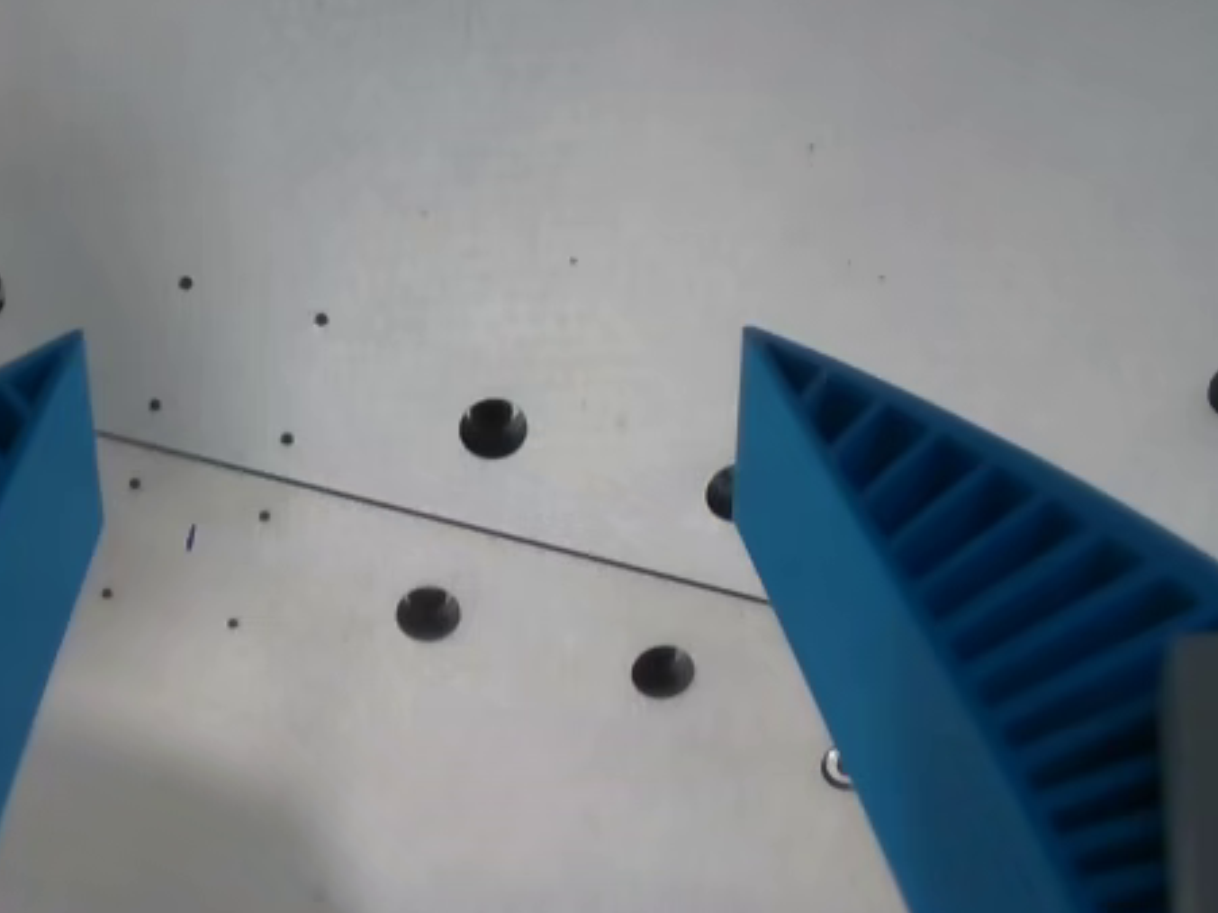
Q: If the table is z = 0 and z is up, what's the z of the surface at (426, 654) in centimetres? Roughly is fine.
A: 0 cm
